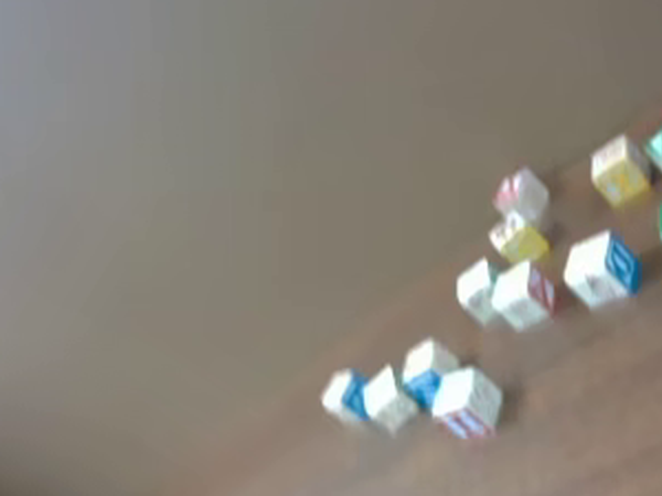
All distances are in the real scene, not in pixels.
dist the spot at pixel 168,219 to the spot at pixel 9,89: 17.5 cm.
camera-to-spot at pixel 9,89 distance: 67.8 cm.
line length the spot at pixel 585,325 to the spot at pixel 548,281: 5.5 cm.
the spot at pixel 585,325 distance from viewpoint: 43.0 cm.
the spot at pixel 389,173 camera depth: 64.8 cm.
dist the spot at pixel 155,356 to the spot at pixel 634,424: 60.1 cm.
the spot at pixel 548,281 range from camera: 47.8 cm.
